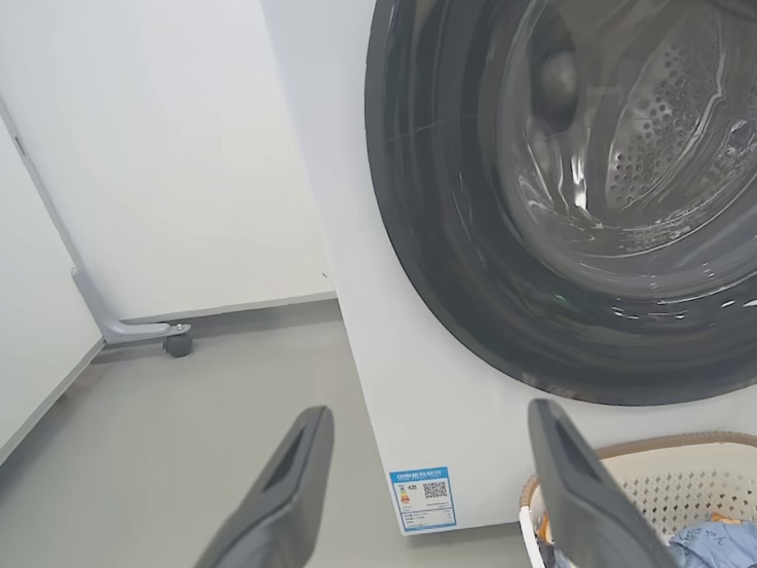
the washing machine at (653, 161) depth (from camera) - 43.6 cm
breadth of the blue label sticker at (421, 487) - 6.5 cm
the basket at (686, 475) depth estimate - 54.6 cm
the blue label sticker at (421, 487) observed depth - 57.2 cm
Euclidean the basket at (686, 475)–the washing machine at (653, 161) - 33.1 cm
